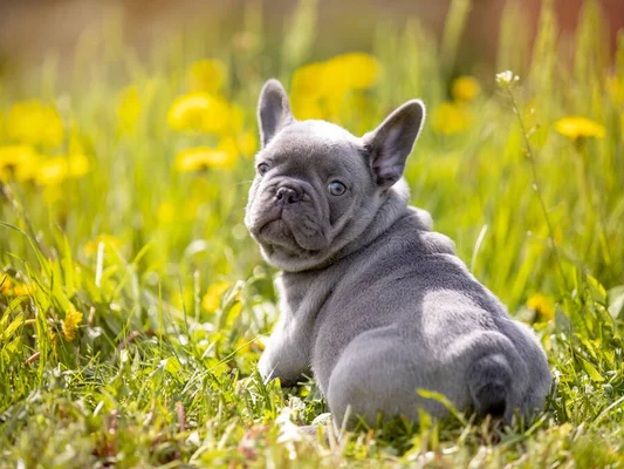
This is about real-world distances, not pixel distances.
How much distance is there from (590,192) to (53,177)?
3265 millimetres

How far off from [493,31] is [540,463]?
8321 millimetres

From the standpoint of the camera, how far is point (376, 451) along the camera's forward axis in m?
2.70

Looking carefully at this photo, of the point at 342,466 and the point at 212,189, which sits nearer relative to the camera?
the point at 342,466

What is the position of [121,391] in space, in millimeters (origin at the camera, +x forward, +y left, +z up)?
(3009, 734, -601)

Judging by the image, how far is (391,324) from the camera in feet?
9.78

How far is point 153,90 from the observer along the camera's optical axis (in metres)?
5.87

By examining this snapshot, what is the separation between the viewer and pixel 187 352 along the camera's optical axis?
3.42 meters

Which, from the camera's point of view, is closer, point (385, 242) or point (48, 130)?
point (385, 242)

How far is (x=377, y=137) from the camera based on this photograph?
3712mm

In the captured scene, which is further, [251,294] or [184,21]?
[184,21]

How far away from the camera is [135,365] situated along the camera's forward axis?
10.6 feet

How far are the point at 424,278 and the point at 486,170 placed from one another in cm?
254

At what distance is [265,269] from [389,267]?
1667mm

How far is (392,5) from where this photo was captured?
1201 centimetres

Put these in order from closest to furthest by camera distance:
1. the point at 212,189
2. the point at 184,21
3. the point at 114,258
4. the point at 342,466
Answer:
the point at 342,466, the point at 114,258, the point at 212,189, the point at 184,21

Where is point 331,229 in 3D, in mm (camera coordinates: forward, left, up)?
(3489, -89, 24)

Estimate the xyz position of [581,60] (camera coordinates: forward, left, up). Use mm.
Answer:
(4532, -1575, 1017)

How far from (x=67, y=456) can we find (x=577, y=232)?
132 inches

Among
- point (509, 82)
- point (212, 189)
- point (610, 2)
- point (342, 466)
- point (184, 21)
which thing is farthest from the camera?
point (184, 21)

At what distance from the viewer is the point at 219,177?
224 inches

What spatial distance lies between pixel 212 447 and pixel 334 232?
121 centimetres

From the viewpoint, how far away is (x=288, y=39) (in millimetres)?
5789
